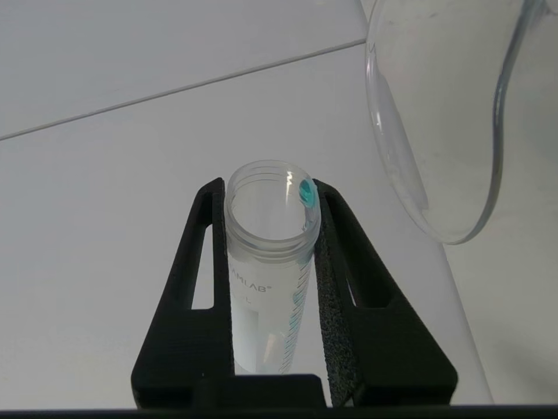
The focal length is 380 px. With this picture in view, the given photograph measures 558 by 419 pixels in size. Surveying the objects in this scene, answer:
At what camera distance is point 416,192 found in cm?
38.7

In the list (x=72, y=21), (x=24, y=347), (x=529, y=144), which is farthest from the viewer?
(x=72, y=21)

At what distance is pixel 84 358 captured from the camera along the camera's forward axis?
0.356 m

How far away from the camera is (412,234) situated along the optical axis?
1.253 ft

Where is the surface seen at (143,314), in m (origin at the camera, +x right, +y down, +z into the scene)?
(-0.137, 0.105, 0.364)

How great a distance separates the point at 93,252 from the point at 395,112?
34.3 cm

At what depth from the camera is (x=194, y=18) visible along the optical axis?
412 mm

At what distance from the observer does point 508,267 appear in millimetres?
312

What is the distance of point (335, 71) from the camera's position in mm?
408

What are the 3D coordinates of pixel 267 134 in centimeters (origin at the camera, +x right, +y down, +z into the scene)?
(-1.3, -7.9, 39.6)

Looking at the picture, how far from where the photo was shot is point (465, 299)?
1.218 ft

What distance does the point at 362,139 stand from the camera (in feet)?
1.301

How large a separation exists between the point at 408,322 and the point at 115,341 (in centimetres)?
35.7

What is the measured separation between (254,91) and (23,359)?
368 millimetres

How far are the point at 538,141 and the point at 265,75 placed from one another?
0.257 metres

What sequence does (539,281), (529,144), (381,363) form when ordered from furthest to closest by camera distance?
(539,281)
(529,144)
(381,363)

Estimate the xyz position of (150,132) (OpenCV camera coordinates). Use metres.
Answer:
(-0.140, -0.083, 0.392)

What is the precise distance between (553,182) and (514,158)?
36mm

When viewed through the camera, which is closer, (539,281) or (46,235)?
(539,281)

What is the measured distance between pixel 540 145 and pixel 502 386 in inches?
8.79

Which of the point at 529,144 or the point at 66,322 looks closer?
the point at 529,144

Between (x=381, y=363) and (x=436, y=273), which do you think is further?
(x=436, y=273)

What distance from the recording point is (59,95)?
395 millimetres
